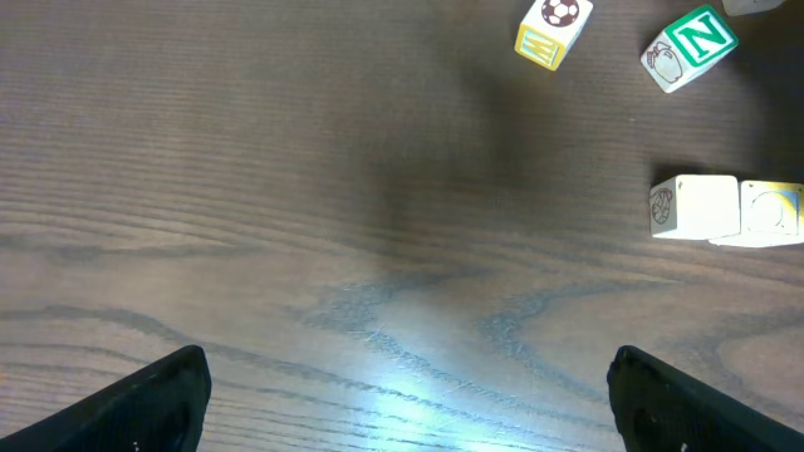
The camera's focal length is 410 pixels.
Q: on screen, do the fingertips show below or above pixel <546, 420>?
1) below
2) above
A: 2)
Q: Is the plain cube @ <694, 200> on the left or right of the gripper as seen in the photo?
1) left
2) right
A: 2)
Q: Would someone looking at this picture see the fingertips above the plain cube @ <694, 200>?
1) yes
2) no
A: 2)
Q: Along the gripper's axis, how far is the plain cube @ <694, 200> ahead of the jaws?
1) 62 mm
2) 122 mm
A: 2)
